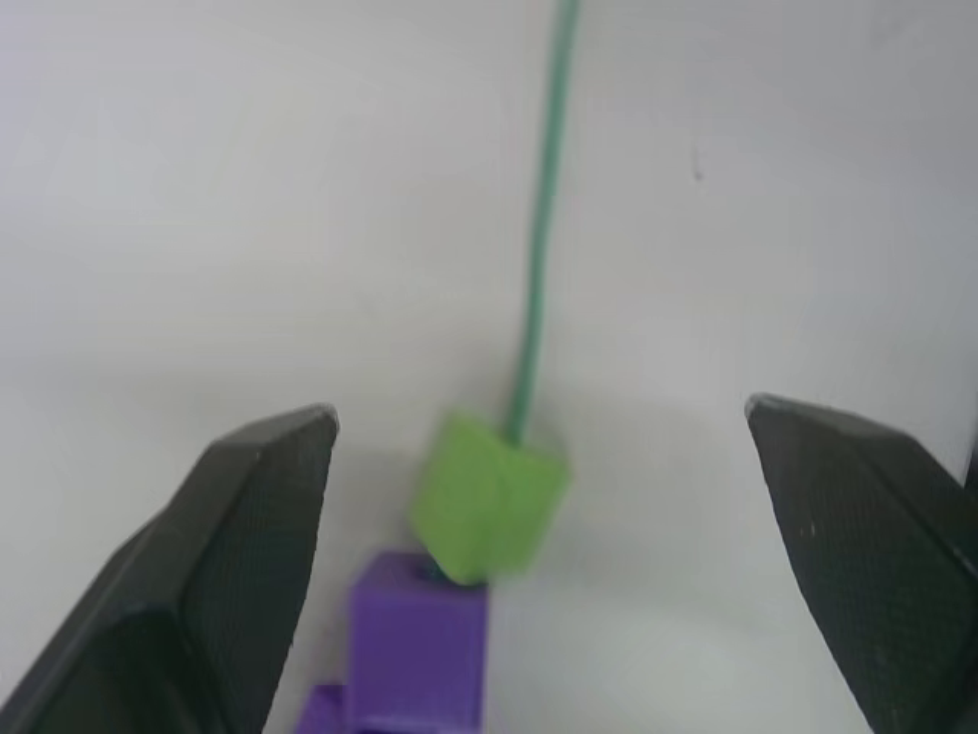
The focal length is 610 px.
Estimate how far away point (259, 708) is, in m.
0.070
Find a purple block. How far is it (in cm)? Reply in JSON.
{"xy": [430, 656], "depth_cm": 10.7}
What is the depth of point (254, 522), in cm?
6.9
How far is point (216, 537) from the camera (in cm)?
6.1
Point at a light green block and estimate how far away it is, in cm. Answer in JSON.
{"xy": [491, 493], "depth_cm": 11.1}
